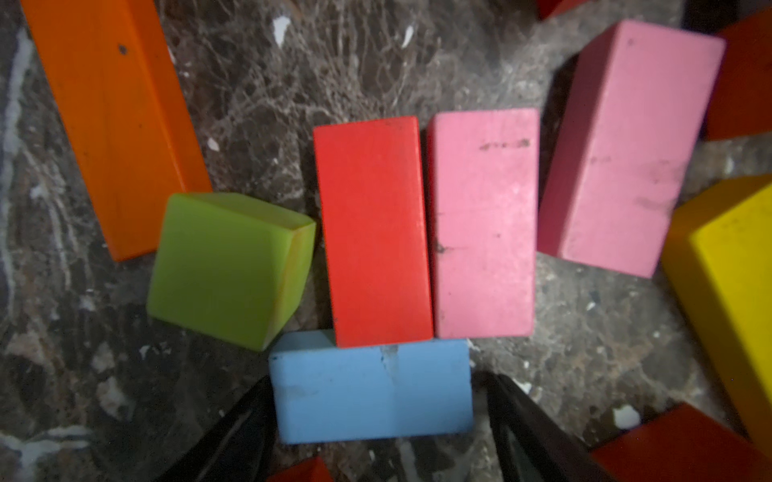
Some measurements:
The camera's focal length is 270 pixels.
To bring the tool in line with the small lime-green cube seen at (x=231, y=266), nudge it left.
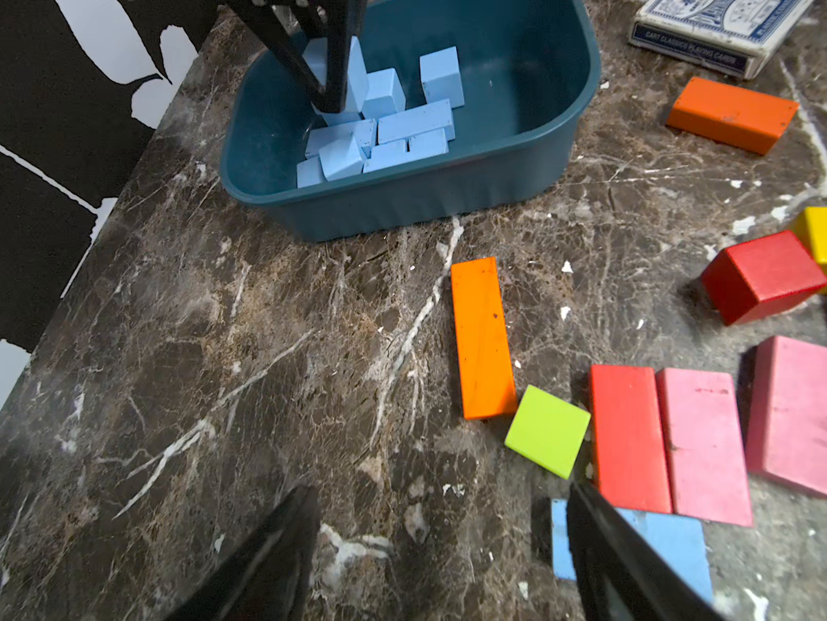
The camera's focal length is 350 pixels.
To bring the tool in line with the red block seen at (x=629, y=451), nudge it right.
